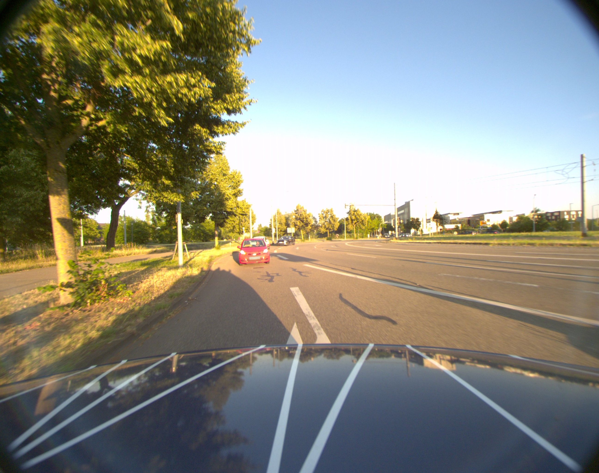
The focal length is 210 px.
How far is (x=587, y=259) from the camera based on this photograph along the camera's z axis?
28.8 ft

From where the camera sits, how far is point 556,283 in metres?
5.79

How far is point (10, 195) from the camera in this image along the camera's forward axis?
12.8m

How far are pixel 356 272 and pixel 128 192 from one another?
9757mm

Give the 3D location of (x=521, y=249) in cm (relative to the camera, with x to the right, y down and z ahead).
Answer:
(1342, 66, 1282)

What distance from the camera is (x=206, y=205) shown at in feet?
72.2

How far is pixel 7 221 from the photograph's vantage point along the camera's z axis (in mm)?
11178

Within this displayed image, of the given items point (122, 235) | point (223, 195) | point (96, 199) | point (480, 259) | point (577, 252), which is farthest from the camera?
point (122, 235)

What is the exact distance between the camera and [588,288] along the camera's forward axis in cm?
520

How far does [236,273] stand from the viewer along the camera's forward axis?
31.7 ft

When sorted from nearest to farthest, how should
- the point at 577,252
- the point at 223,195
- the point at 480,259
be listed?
the point at 480,259 < the point at 577,252 < the point at 223,195

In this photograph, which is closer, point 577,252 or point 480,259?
point 480,259

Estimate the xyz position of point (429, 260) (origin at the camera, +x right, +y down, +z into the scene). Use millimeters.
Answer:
(6407, 1093, 10452)

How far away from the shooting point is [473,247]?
15.4 metres

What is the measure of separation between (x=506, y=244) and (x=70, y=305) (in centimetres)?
2222

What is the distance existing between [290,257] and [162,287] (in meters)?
8.94

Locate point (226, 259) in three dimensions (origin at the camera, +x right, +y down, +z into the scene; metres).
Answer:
(-5.58, 1.57, 15.71)

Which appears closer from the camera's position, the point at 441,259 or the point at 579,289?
the point at 579,289

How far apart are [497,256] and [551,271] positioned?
14.2ft

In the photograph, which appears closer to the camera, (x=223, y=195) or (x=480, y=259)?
(x=480, y=259)

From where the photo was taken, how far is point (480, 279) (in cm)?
661

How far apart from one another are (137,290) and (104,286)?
1319 millimetres

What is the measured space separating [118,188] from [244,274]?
584 centimetres
